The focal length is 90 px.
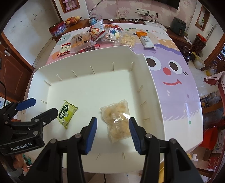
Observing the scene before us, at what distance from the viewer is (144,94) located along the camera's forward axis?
18.1cm

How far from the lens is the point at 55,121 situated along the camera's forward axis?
211 millimetres

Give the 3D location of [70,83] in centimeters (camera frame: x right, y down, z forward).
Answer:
(-13.6, -4.3, 25.0)

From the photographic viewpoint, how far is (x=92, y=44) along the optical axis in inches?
10.72

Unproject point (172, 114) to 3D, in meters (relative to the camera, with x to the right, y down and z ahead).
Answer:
(0.169, 0.050, 0.197)

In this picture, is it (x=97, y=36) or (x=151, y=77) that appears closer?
(x=151, y=77)

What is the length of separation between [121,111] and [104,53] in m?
0.139

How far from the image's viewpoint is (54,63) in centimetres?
18.2

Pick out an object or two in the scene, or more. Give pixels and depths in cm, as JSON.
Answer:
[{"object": "green snack packet", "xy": [67, 113], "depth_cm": 20.2}, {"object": "large white bin", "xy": [145, 80], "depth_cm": 16.6}]

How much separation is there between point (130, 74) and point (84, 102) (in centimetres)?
15.2

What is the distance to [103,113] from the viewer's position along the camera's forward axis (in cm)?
19.5

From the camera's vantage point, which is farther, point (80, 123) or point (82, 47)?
point (82, 47)

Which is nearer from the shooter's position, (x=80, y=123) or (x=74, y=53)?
(x=80, y=123)

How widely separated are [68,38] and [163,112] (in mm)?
573

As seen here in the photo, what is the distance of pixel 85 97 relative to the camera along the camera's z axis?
230 millimetres

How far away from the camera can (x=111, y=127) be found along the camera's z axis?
7.16 inches

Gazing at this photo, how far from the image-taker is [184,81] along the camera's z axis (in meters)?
0.226

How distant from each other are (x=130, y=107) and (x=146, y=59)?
0.596 feet
